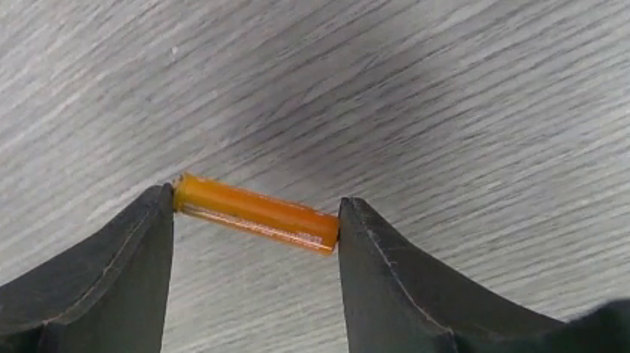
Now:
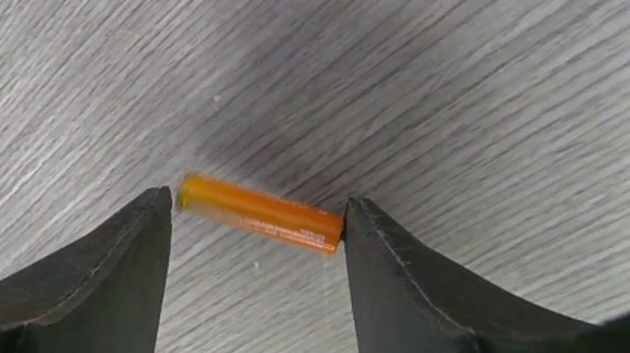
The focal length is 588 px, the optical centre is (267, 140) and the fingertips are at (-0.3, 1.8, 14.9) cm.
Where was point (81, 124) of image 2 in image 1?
[45, 58]
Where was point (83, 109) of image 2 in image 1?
[49, 45]
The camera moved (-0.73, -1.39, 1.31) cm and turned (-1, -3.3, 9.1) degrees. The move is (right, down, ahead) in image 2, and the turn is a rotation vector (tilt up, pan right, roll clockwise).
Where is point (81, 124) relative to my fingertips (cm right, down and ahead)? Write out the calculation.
Match in image 1: (45, 58)
Lens distortion: small
Without the rotation = (45, 58) rotated by (1, 3.3, -9.1) degrees = (72, 82)
Shift in y = 82 - 124 = -42 px
Pixels from centre = 82 - 140 = -58 px
Depth = (focal length × move down - pixels from centre × move ahead) / shift = (588 × (-1.39) - (-58) × 1.31) / (-42) = (-817.32 - (-75.98)) / (-42) = -741.34 / (-42) = 17.7 cm
Right of the camera = (x - centre x) × depth / focal length = (81 - 267) × 17.7 / 588 = -5.6 cm
Down from the camera = (y - centre y) × depth / focal length = (124 - 140) × 17.7 / 588 = -0.5 cm
Offset = (right, down, depth) - fingertips = (-5.6, -0.5, 17.7) - (-0.3, 1.8, 14.9) = (-5.3, -2.3, 2.8) cm
Between the fingers? no
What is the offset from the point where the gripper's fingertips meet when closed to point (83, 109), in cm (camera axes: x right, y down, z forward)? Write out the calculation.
Match in image 1: (49, 45)
Lens distortion: small
Without the rotation = (49, 45) rotated by (1, 3.3, -9.1) degrees = (73, 69)
Shift in y = 69 - 109 = -40 px
Pixels from centre = 69 - 140 = -71 px
Depth = (focal length × move down - pixels from centre × move ahead) / shift = (588 × (-1.39) - (-71) × 1.31) / (-40) = (-817.32 - (-93.01)) / (-40) = -724.31 / (-40) = 18.1 cm
Right of the camera = (x - centre x) × depth / focal length = (83 - 267) × 18.1 / 588 = -5.7 cm
Down from the camera = (y - centre y) × depth / focal length = (109 - 140) × 18.1 / 588 = -1.0 cm
Offset = (right, down, depth) - fingertips = (-5.7, -1.0, 18.1) - (-0.3, 1.8, 14.9) = (-5.4, -2.8, 3.2) cm
Between the fingers? no
